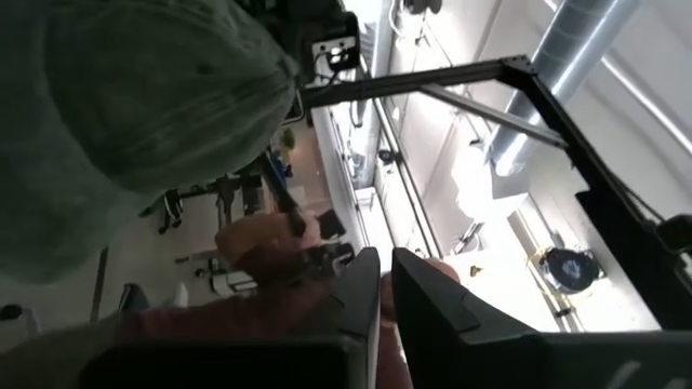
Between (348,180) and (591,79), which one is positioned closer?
(591,79)

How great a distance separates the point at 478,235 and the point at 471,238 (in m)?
0.119

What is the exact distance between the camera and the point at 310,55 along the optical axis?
1.173 feet

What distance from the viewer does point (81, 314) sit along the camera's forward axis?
1990 millimetres

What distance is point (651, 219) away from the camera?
0.537 m

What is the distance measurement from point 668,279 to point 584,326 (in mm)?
2549

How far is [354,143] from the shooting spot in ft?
17.895

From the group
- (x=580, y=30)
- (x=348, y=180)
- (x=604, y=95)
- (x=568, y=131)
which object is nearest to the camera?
(x=568, y=131)

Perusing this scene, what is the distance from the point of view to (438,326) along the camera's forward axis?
0.216 ft

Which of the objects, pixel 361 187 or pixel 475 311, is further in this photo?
pixel 361 187

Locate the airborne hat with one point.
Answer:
(131, 108)

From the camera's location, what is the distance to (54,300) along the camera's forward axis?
5.947 ft

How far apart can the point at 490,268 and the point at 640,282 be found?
2335 millimetres

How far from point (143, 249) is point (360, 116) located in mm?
3592

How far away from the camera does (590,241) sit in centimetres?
239.8

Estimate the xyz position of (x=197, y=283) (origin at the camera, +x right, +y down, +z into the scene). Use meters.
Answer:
(-1.659, 0.937, 3.822)

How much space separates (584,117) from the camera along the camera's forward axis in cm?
231.1

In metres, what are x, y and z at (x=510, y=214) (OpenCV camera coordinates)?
(1.434, 0.144, 3.085)
